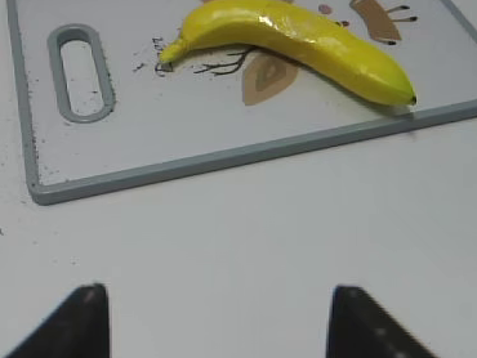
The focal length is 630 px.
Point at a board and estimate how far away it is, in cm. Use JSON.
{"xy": [57, 177], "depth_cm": 42.4}
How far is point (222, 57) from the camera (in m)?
0.495
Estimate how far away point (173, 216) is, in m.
0.408
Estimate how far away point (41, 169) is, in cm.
42.9
